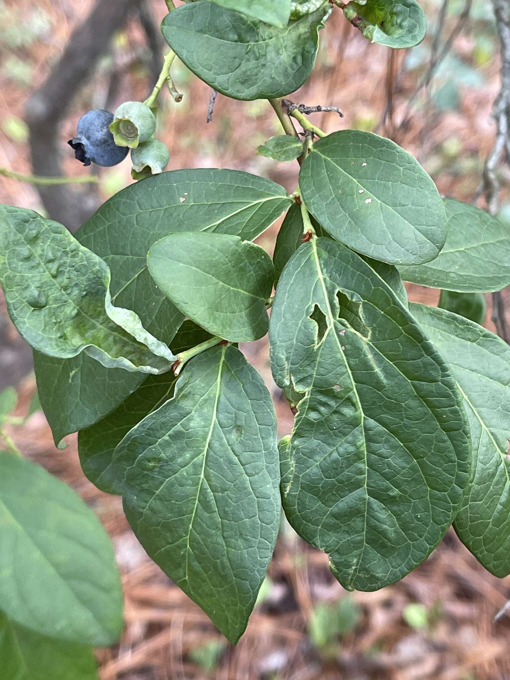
[request] Estimate the distance between the camera and the green stem at 160,79. Round it. Answer in a sentence.
[reply] The image puts the green stem at 160,79 at a depth of 14 cm.
[request] I'm curious how long the leaf midrib at 360,411 is. Round it. Answer in a sentence.
[reply] Based on the photo, the length of the leaf midrib at 360,411 is estimated at 6 cm.
[request] Estimate the camera's range to the berry cluster. Round it. Answer in a sentence.
[reply] Looking through the camera, the berry cluster is about 15 cm away.
